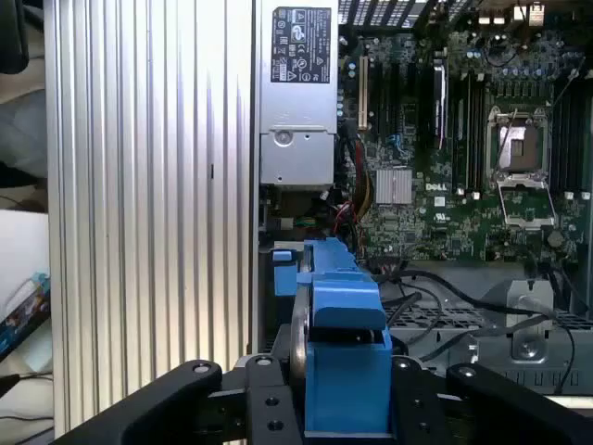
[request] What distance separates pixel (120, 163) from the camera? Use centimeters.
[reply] About 48.3 centimeters from the camera.
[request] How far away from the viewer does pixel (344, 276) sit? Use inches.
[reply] 4.8 inches from the camera.
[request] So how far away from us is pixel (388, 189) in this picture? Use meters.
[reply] The depth is 0.457 meters.
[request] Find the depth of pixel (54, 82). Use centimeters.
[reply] The depth is 47.9 centimeters.
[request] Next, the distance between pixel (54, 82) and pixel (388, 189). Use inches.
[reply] ~18.0 inches
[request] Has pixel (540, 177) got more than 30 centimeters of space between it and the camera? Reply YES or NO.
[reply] YES
